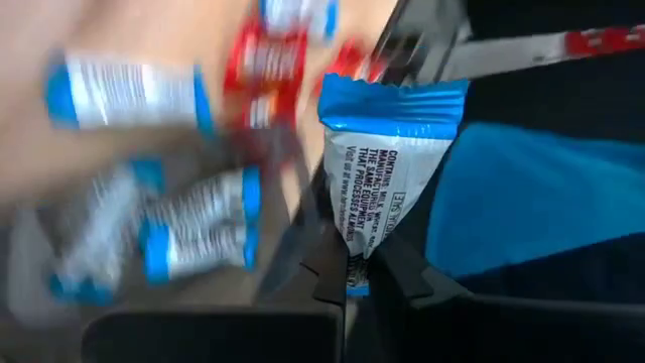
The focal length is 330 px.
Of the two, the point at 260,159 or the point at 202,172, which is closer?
the point at 202,172

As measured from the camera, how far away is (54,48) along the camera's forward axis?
178mm

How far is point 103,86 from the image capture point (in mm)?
187

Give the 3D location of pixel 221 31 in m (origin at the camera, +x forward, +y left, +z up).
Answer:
(0.243, 0.077, 0.114)

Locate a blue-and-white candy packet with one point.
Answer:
[388, 151]

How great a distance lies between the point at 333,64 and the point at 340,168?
280 mm

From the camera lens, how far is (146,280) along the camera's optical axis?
237 millimetres

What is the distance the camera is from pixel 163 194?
0.766 ft

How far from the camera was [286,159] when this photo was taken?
0.310 meters

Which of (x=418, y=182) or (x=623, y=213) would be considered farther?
(x=623, y=213)

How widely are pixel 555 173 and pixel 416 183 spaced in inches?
23.67

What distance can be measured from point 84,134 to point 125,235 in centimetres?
6.8

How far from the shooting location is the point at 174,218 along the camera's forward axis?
0.233 m

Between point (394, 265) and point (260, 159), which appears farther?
point (260, 159)

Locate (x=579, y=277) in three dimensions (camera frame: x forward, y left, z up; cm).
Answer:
(46.7, -37.0, -13.5)

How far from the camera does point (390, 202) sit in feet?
0.257

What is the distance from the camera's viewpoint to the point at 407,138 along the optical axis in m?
0.069

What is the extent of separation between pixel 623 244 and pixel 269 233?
494 mm
